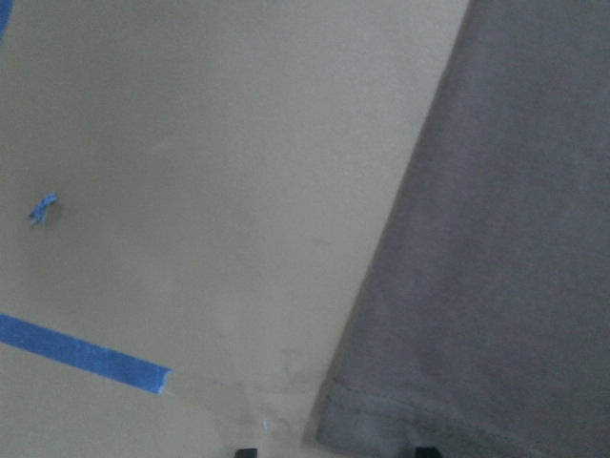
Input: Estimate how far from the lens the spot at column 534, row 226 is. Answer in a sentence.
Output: Seen from the camera, the spot at column 534, row 226 lies at a depth of 149 millimetres.
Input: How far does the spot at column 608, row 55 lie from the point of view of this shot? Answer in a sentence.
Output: Looking through the camera, the spot at column 608, row 55 is about 144 millimetres away.
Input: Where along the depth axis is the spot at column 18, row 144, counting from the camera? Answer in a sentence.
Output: As far as I can tell, the spot at column 18, row 144 is 151 millimetres from the camera.
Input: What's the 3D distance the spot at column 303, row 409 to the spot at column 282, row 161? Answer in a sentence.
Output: The Euclidean distance from the spot at column 303, row 409 to the spot at column 282, row 161 measures 86 millimetres.
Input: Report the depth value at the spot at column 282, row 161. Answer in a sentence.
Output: The spot at column 282, row 161 lies at roughly 149 millimetres from the camera.
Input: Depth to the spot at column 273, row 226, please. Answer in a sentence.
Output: Relative to the camera, the spot at column 273, row 226 sits at a depth of 151 millimetres.
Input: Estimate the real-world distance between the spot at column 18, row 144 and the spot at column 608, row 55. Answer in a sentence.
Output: Going straight from the spot at column 18, row 144 to the spot at column 608, row 55 covers 200 millimetres.
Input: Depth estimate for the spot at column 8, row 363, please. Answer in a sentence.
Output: From the viewpoint of this photo, the spot at column 8, row 363 is 157 millimetres away.
